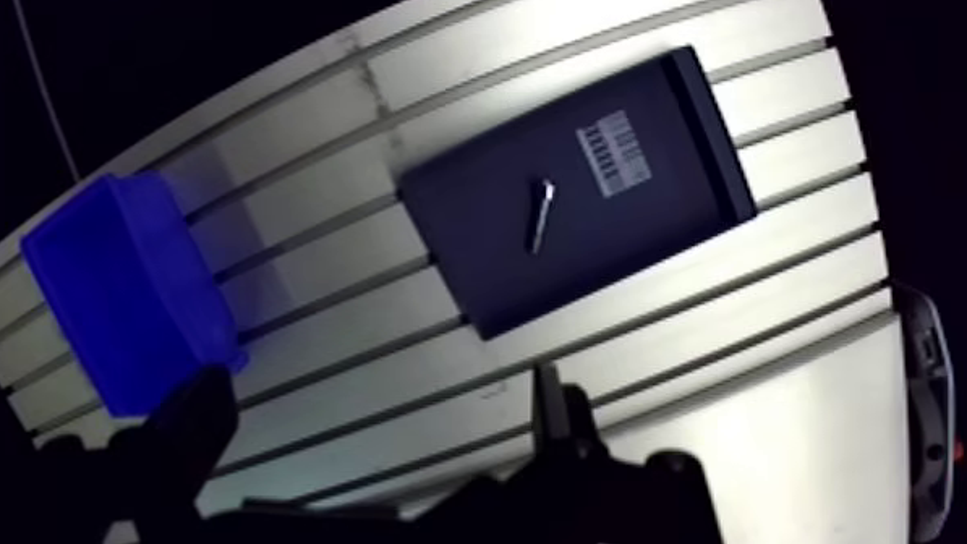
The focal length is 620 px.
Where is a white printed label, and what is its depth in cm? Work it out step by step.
Pixel: (608, 140)
Opposite edges: (600, 120), (629, 188)
Apparent size = √((629 - 600)² + (188 - 120)²) = 74 px
Physical size ≈ 5.1 cm
Depth = focal length · physical size / apparent size = 620 · 5.1 / 74 = 42.7 cm
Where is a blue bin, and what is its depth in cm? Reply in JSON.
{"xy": [120, 272], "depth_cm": 43.4}
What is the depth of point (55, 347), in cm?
45.8
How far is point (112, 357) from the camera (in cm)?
41.2
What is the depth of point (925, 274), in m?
1.242
